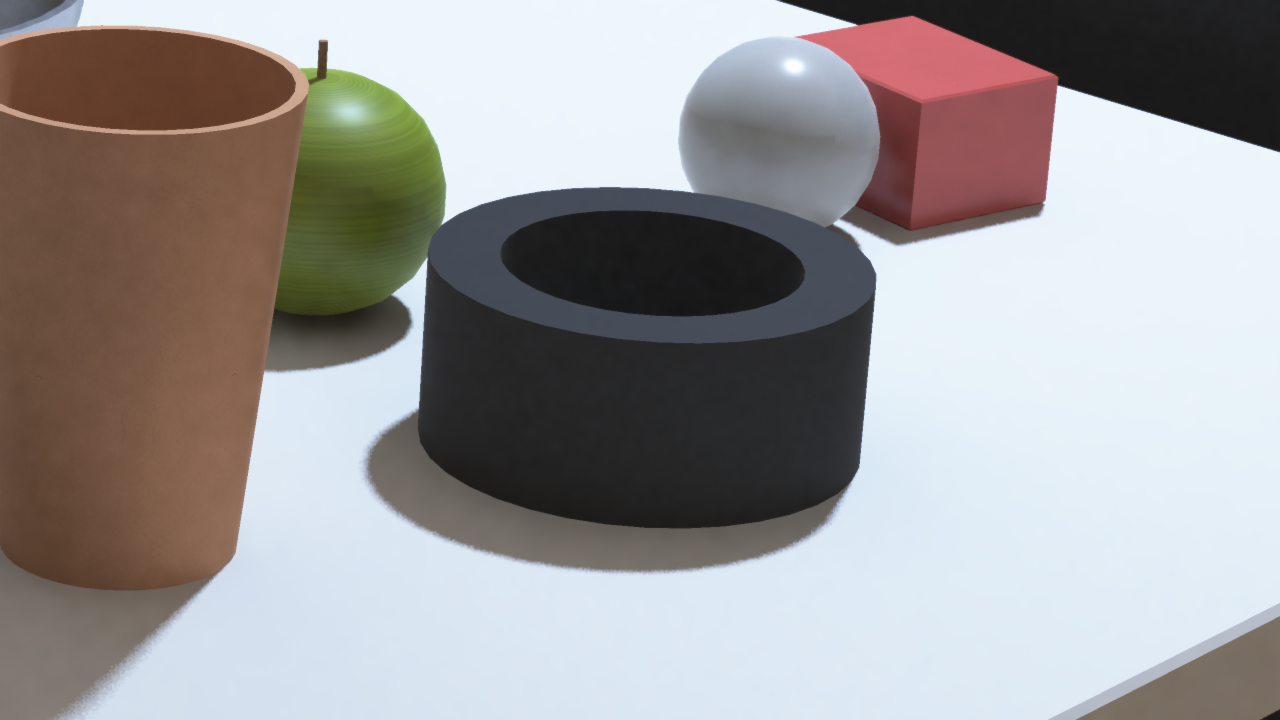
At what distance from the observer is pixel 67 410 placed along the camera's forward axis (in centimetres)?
112.0

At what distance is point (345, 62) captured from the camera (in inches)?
59.84

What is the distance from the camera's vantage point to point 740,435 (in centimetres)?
119.2

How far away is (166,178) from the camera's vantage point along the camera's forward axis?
3.588 ft

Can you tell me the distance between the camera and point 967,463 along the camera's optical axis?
1.248 metres

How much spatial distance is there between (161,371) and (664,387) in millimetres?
132

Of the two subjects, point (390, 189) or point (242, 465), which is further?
point (390, 189)

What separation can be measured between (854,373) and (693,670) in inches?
4.88

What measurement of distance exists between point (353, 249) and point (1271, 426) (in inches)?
9.56

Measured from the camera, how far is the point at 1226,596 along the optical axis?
1181 mm

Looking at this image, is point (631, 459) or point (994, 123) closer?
point (631, 459)

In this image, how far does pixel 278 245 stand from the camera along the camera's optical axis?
112.9 cm

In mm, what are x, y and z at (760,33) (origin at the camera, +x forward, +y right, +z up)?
(1578, 38, 104)

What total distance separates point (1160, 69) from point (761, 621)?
0.490 meters

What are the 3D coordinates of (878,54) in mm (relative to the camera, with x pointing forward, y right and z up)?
(1433, 69, 88)

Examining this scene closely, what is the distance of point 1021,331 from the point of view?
1.340m

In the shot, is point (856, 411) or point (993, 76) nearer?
point (856, 411)
